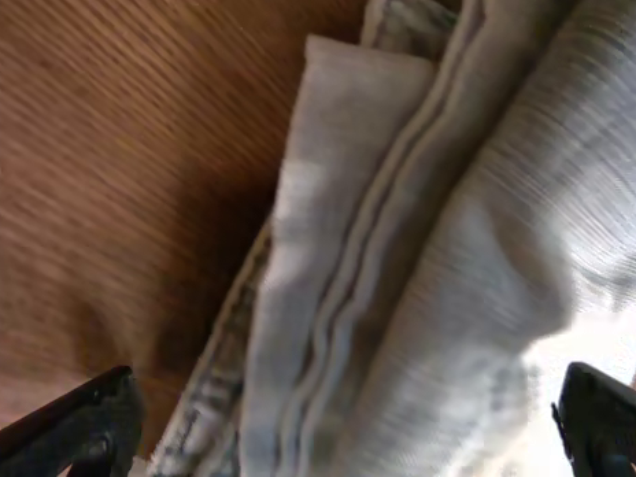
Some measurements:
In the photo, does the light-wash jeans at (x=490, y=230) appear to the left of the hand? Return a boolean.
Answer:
false
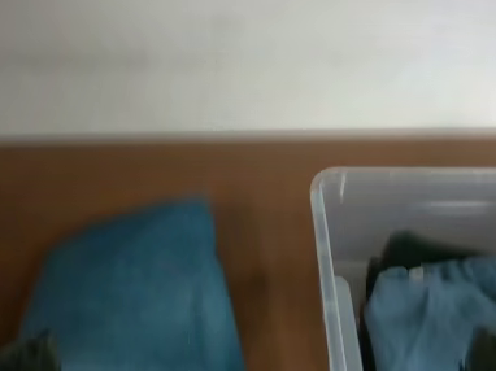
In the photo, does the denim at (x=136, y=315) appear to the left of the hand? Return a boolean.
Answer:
true
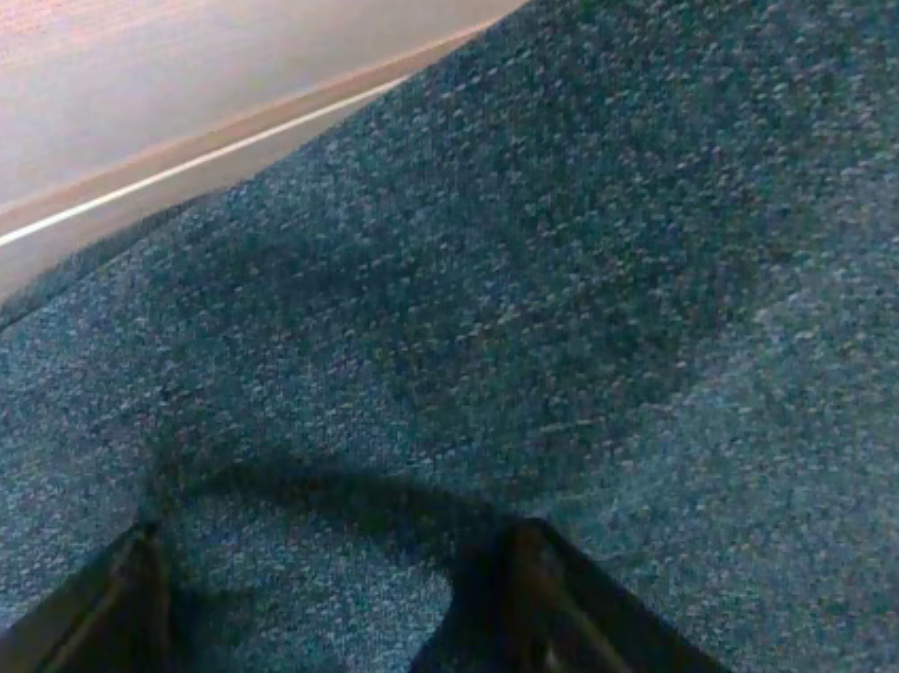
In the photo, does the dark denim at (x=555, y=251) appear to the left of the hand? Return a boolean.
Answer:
false
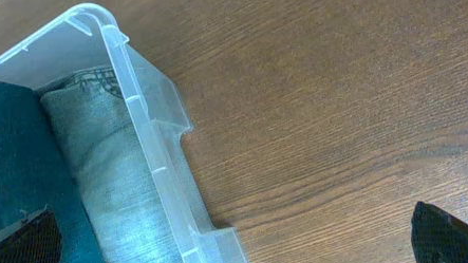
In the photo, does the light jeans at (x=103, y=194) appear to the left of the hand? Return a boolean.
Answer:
true
